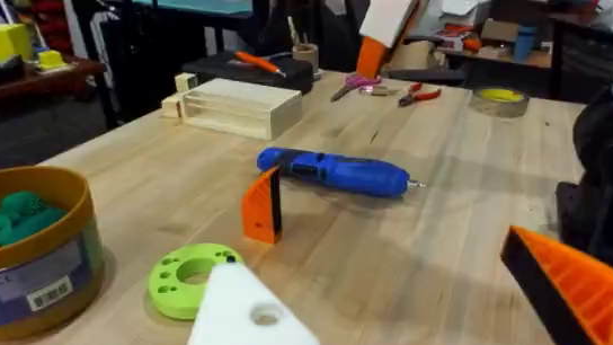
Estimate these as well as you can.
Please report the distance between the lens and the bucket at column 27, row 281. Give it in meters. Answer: About 0.310 m from the camera.
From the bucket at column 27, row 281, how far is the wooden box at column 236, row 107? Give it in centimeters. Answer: Looks like 44.7 cm.
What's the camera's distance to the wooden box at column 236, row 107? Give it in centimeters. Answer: Its depth is about 68.8 cm.
